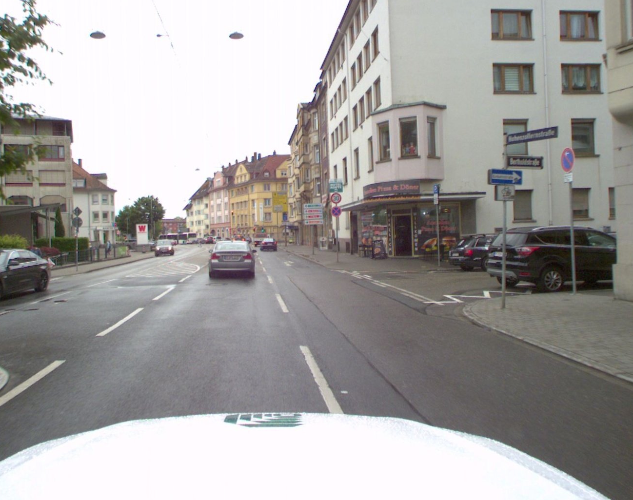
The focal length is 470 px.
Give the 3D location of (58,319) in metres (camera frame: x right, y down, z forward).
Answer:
(-4.99, 1.33, 8.58)

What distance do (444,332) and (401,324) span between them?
76 cm

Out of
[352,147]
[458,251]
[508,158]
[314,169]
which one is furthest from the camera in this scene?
[314,169]

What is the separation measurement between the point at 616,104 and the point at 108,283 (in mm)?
14935

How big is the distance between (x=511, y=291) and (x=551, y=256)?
129cm

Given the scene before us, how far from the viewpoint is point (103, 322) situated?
8.30m

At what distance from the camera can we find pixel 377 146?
24812 millimetres

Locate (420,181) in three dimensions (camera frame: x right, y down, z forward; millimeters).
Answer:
(4937, -3383, 24163)

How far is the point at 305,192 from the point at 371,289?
43061mm

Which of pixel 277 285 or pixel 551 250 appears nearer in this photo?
pixel 551 250

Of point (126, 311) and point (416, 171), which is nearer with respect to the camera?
point (126, 311)

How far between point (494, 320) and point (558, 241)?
544cm

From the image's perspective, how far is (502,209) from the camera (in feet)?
83.1

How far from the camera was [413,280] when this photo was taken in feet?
53.0

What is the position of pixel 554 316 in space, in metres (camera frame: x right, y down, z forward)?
(4.07, 1.12, 8.93)

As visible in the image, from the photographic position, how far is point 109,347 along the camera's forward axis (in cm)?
629

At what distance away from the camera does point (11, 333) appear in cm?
727

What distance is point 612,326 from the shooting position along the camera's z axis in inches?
311

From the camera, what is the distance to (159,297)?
1187 centimetres

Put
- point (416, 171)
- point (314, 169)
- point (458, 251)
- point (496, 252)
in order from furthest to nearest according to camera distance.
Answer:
1. point (314, 169)
2. point (416, 171)
3. point (458, 251)
4. point (496, 252)

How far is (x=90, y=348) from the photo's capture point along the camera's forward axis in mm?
6107

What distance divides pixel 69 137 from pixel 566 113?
2035 inches

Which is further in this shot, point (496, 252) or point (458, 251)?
point (458, 251)
